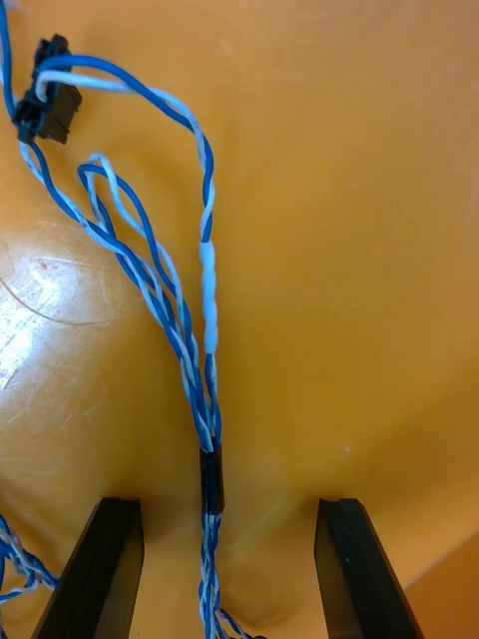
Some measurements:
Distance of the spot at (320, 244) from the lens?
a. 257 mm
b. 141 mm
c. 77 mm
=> c
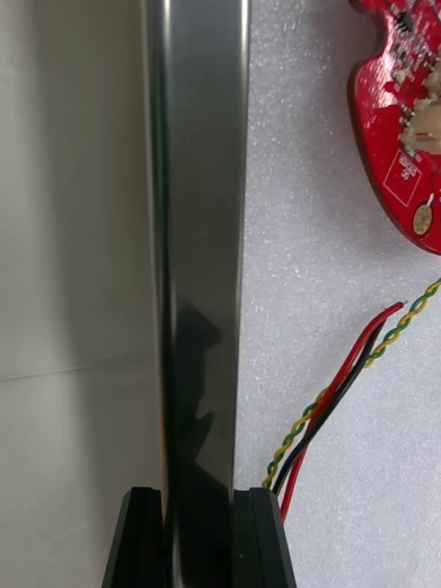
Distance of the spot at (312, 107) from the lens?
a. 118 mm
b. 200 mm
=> a
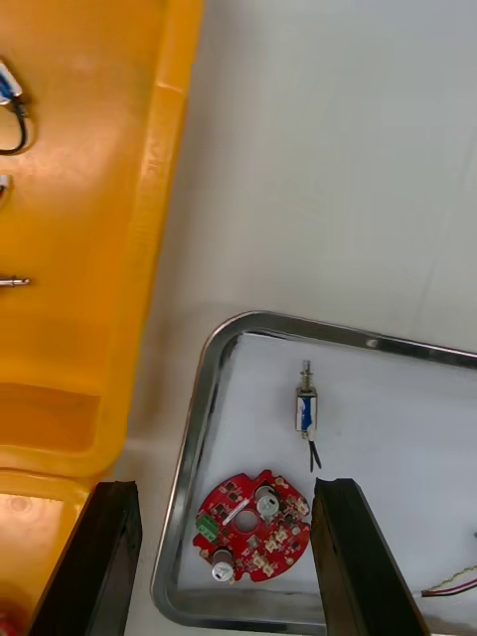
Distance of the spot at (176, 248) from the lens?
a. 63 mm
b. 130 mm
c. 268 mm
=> c
